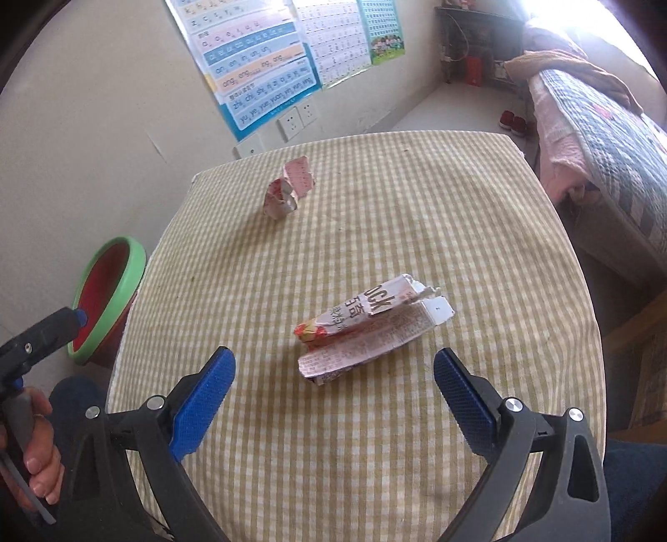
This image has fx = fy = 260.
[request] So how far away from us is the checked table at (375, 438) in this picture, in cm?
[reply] 14.9
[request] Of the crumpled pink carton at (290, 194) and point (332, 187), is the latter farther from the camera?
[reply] Yes
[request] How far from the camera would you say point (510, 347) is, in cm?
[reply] 15.2
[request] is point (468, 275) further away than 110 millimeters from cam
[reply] Yes
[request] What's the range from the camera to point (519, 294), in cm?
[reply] 17.1
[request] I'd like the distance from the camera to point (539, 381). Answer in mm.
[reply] 131
